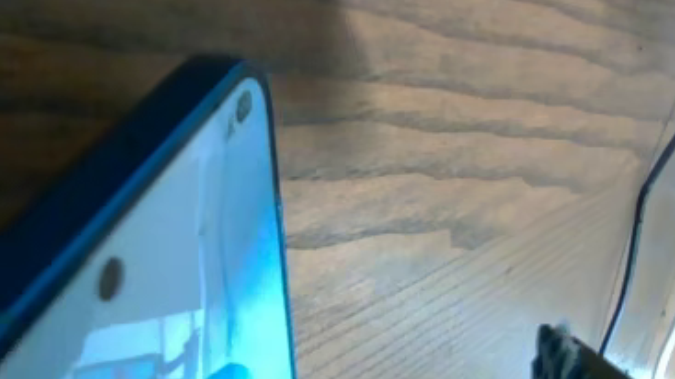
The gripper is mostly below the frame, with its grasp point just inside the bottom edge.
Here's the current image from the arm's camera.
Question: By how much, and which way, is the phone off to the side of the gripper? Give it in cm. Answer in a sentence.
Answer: Compared with the fingertips, the phone sits off to the side by 2.7 cm left.

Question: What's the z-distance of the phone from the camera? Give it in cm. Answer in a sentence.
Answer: The distance between the lens and the phone is 6.5 cm.

